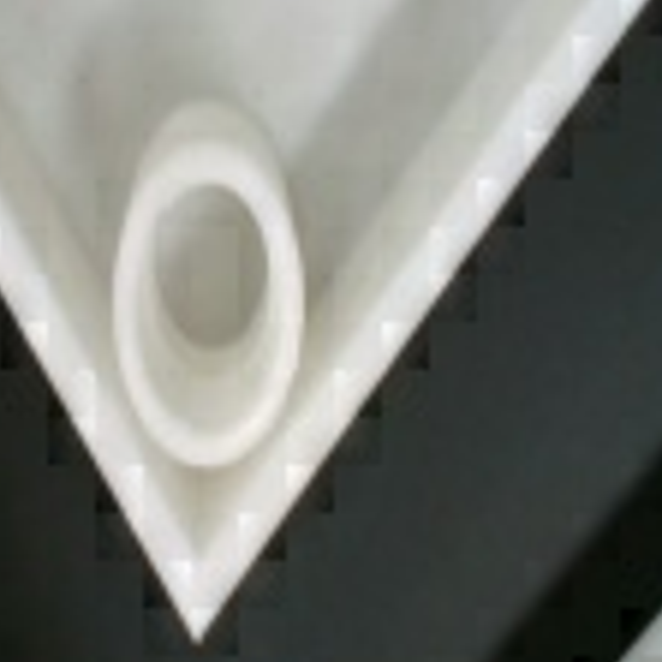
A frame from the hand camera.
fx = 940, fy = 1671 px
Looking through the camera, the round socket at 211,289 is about 18.3 cm away.
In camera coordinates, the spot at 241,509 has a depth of 16.1 cm.
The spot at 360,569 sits 19.9 cm from the camera.
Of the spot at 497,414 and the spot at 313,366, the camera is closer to the spot at 313,366.
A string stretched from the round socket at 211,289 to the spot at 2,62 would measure 4.6 cm.
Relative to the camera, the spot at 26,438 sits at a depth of 18.6 cm.
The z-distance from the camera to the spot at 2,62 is 17.2 cm.
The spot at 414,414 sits 19.5 cm from the camera.
